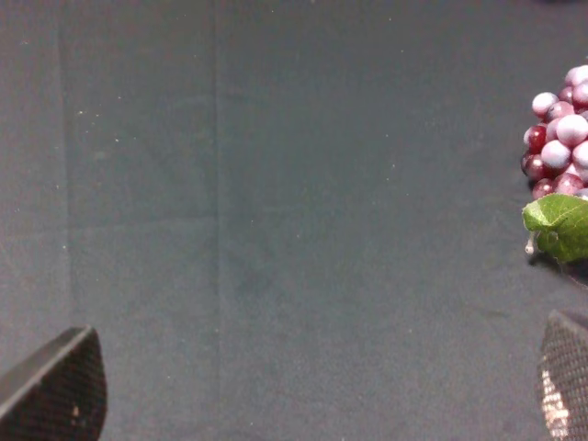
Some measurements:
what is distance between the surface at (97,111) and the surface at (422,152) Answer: 26.1cm
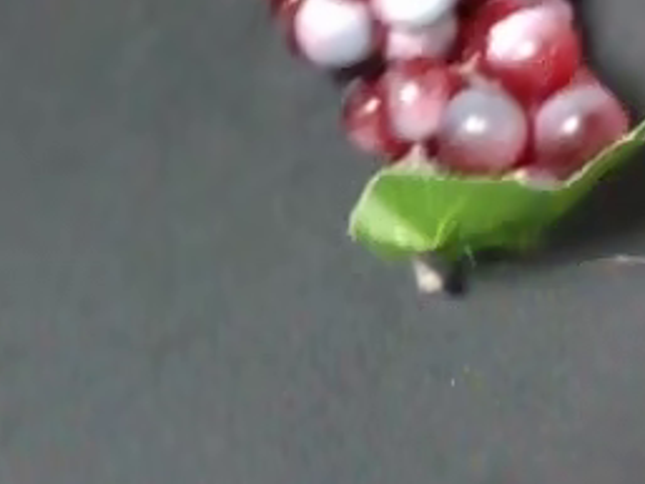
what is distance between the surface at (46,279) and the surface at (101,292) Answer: 1.4cm
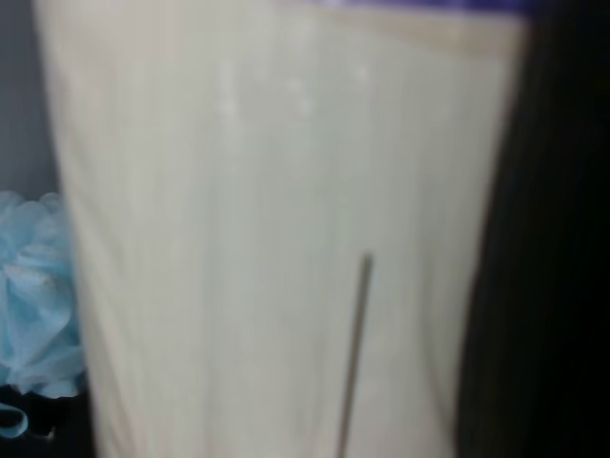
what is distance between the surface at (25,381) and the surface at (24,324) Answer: 3.9cm
